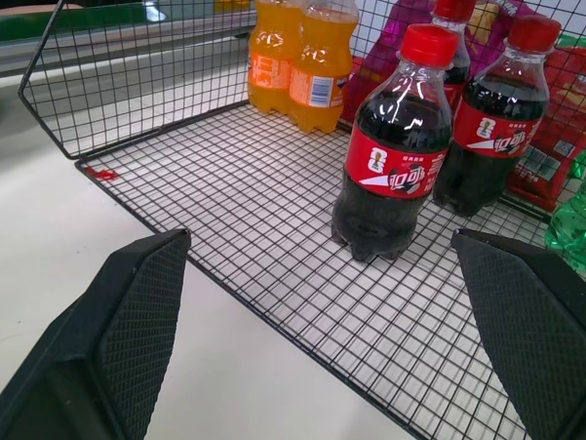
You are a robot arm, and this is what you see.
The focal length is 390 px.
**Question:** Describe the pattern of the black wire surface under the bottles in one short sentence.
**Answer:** It is a grid of thin black wires forming small square openings.

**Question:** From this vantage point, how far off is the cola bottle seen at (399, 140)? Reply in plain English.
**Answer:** Roughly 221 millimetres.

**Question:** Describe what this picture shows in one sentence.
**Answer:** A black two-fingered gripper reaches toward a black wire mesh basket or shelf holding dark cola bottles with red caps and labels, orange drink bottles, part of a green bottle and some shiny snack-style packages.

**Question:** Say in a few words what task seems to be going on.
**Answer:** Picking up a bottled drink

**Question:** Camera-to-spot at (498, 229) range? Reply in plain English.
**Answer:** About 341 millimetres from the camera.

